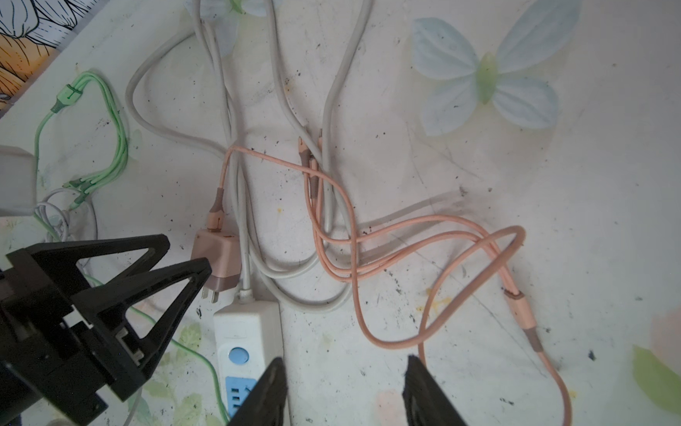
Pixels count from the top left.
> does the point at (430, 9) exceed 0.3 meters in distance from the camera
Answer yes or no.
No
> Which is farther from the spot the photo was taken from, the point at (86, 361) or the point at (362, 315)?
The point at (362, 315)
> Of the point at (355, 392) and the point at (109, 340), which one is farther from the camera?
The point at (355, 392)
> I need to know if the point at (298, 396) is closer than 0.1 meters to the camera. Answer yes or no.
No
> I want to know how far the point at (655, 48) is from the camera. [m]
About 0.151 meters
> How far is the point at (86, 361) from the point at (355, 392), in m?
About 0.179 meters
